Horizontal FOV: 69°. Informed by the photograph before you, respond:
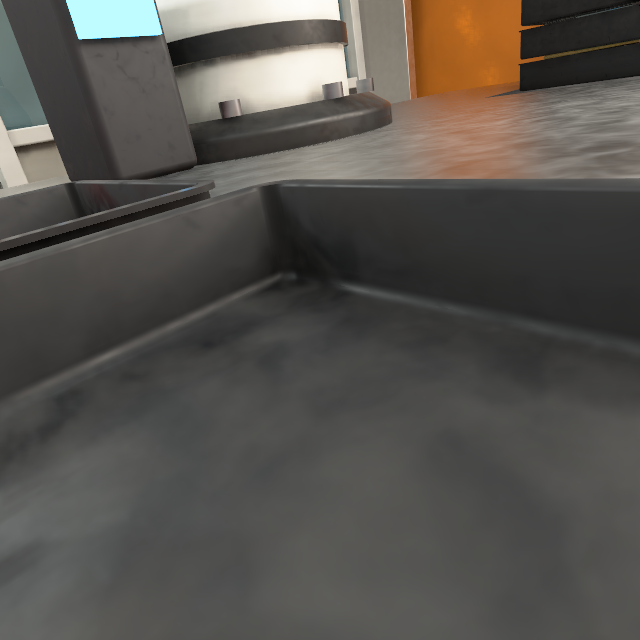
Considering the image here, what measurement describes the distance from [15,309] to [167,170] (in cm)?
89.7

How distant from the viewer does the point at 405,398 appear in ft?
0.508

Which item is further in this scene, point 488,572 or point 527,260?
point 527,260

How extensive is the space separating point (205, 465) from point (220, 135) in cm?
106.5

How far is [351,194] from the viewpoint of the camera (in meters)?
0.220

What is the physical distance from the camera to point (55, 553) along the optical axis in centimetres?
12.0

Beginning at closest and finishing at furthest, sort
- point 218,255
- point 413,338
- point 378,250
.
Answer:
point 413,338, point 378,250, point 218,255

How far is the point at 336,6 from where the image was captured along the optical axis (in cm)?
124.9

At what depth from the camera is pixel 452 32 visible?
351.2cm

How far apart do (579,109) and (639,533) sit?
98.8 cm

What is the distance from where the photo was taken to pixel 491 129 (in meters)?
0.817

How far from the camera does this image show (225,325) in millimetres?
232

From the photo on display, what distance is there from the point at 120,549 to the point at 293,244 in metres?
0.185

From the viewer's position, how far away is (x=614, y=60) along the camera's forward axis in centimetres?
145.2

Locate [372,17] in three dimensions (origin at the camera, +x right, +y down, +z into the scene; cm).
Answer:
(41.9, -241.6, 371.5)

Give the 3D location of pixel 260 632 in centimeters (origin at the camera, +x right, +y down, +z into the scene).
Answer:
(-1.2, 6.3, 9.3)

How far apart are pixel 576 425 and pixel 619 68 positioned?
177.6 cm

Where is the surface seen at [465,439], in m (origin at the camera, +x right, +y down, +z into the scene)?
(0.042, 0.034, 0.133)

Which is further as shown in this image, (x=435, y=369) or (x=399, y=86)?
(x=399, y=86)

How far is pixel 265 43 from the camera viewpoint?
109.4 cm

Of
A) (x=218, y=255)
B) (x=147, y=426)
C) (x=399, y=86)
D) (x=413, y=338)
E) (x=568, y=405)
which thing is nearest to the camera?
(x=568, y=405)

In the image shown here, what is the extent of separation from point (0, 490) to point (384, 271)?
172 millimetres

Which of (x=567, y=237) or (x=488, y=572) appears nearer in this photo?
(x=488, y=572)
